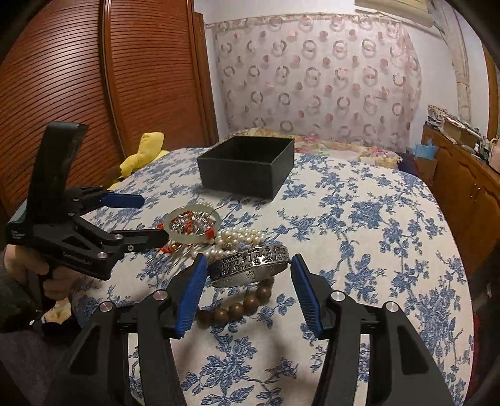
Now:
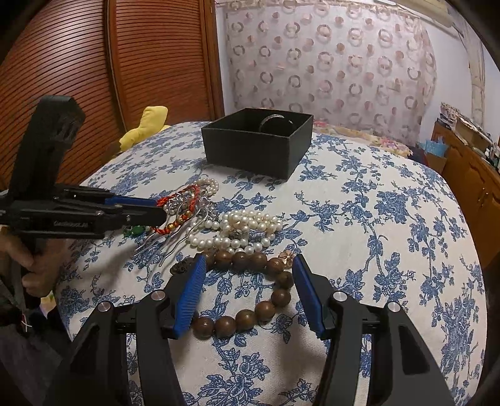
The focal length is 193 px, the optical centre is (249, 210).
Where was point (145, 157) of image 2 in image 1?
[147, 183]
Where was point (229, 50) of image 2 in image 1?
[220, 72]
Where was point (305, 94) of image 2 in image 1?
[295, 111]
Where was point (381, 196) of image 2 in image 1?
[355, 207]
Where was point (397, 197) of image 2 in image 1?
[372, 206]
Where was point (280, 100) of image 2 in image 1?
[271, 119]
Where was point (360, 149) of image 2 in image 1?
[340, 165]
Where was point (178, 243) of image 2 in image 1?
[181, 256]
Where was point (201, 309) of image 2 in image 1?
[201, 306]
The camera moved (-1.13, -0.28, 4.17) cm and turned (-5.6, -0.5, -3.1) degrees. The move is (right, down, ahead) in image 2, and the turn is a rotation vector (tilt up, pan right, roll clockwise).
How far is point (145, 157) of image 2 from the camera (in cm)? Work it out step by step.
Same point in image 1: (147, 183)
Lens distortion: too large to triangulate
Estimated depth ≈ 33.4 cm
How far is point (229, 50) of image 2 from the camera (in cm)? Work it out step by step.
Same point in image 1: (220, 72)
Lens distortion: too large to triangulate
Estimated depth ≈ 167.2 cm
